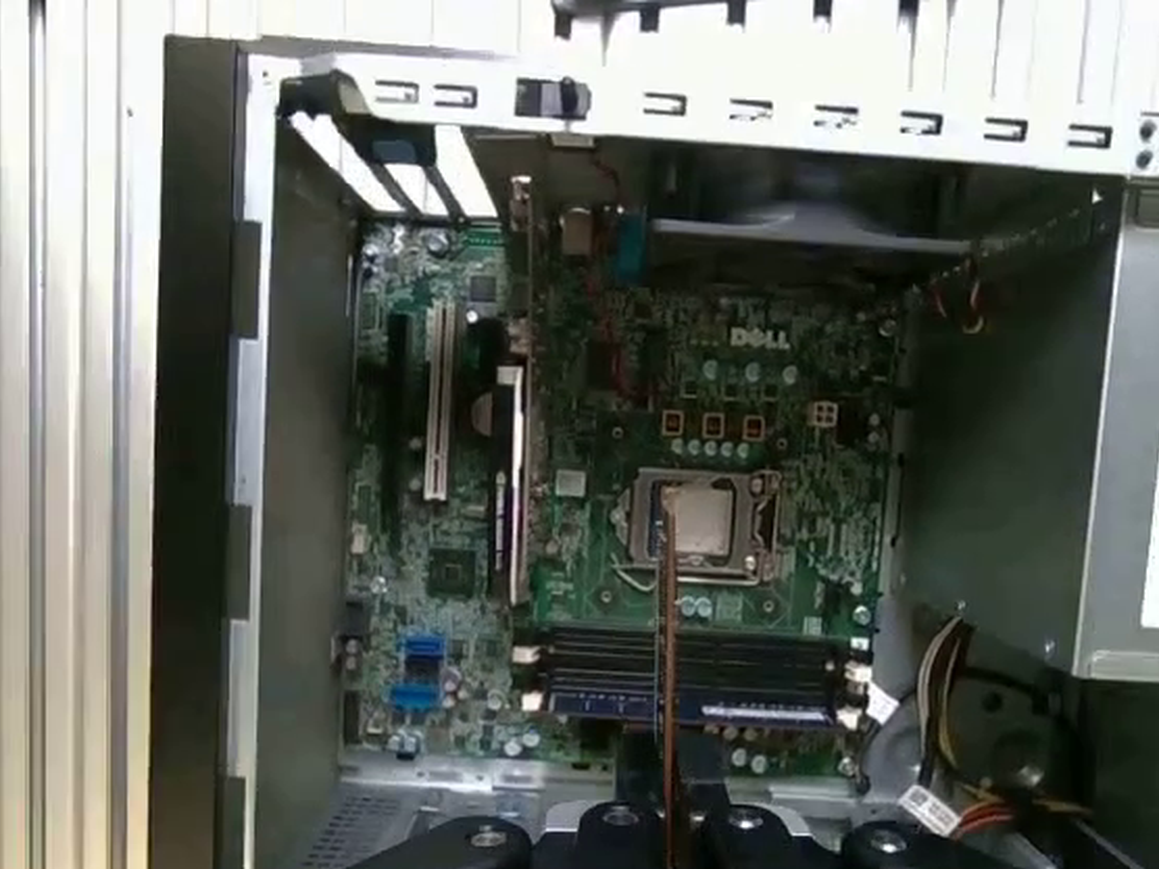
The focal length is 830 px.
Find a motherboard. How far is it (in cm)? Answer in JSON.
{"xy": [524, 449], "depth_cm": 30.6}
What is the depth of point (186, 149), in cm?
21.2
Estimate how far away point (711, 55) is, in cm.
37.2
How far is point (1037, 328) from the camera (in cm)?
26.9
